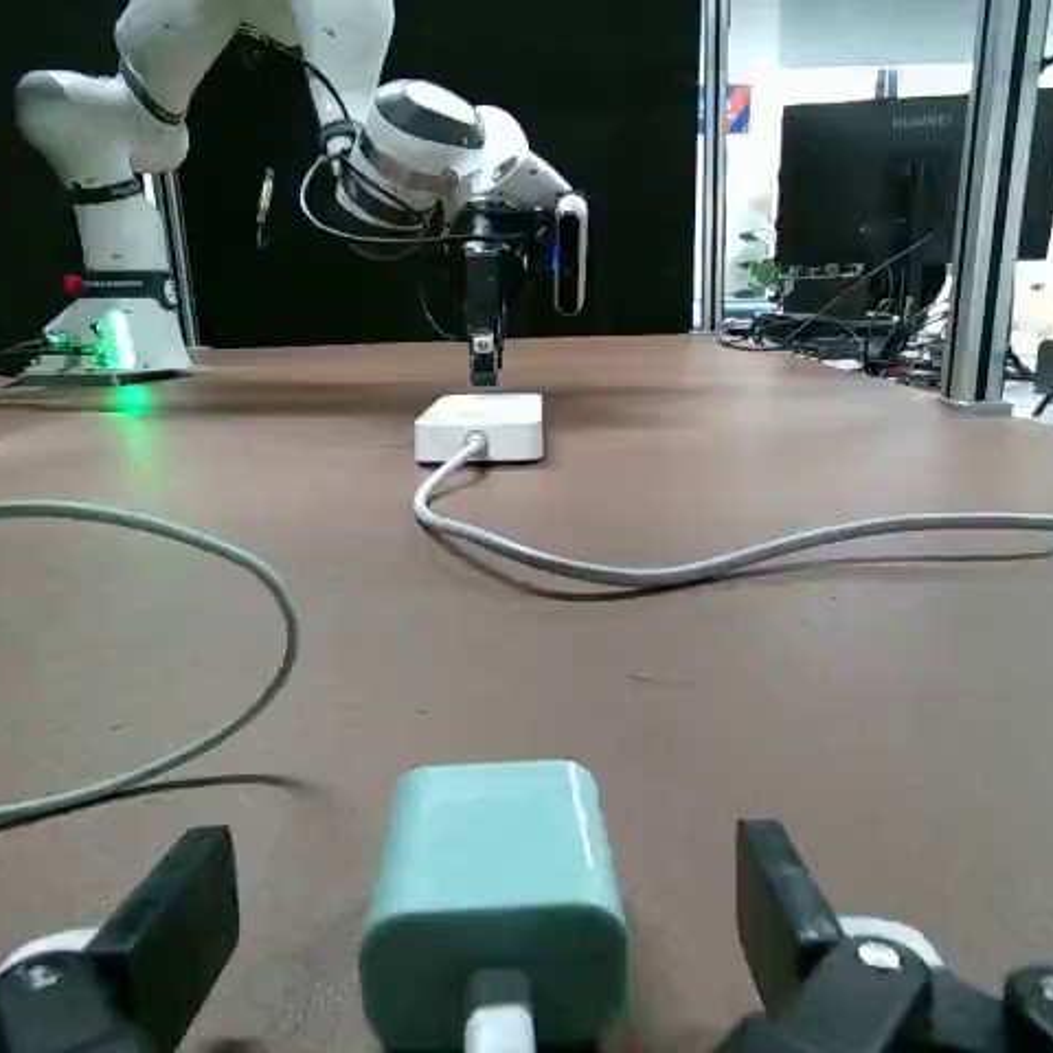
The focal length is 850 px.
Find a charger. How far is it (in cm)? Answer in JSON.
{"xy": [496, 880], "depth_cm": 13.7}
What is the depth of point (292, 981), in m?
0.151
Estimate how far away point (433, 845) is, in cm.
14.6
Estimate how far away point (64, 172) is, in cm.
109.2
